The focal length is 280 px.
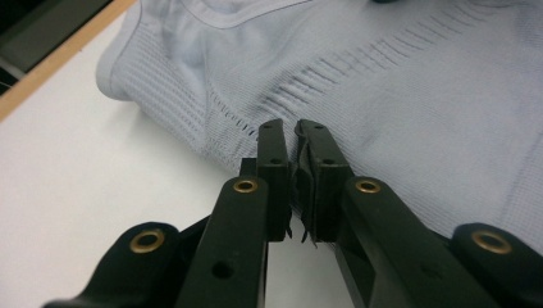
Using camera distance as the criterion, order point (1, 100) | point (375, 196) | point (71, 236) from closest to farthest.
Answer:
point (375, 196), point (71, 236), point (1, 100)

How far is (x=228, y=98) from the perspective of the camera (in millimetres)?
127

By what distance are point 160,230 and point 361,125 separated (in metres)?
0.080

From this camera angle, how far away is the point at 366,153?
0.103 metres

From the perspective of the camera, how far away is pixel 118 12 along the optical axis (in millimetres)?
350

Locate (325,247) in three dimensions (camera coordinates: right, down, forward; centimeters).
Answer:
(2.4, 4.1, 12.3)

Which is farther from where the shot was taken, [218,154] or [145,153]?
[145,153]

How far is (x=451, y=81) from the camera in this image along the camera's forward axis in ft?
0.365

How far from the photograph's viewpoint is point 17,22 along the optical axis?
118.8 cm

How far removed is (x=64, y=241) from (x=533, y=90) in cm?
23.9

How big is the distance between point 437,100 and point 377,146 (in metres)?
0.032

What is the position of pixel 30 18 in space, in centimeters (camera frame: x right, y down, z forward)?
(-106.0, -59.5, 121.4)

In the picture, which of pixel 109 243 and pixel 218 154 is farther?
pixel 109 243

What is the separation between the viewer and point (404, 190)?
0.094m

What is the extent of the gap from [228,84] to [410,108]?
0.259ft

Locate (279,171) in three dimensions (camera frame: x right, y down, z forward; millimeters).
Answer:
(2, 5, 82)

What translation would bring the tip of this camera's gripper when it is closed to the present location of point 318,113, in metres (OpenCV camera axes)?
(0.009, -0.018, 0.001)

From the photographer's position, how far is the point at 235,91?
12.7 cm

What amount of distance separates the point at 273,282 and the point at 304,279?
0.014m

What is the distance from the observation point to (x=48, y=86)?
0.853ft

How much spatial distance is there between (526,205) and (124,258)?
113mm

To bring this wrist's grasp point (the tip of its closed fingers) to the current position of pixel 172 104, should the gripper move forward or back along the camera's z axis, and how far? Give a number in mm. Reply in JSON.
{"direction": "forward", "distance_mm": 31}

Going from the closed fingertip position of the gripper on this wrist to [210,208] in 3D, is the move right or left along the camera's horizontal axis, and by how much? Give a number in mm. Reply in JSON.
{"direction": "left", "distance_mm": 42}

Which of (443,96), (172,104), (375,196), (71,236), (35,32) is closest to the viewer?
(375,196)

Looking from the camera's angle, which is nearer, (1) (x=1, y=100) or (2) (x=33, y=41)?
(1) (x=1, y=100)

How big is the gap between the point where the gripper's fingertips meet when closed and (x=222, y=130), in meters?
0.036

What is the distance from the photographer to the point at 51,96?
24.9cm
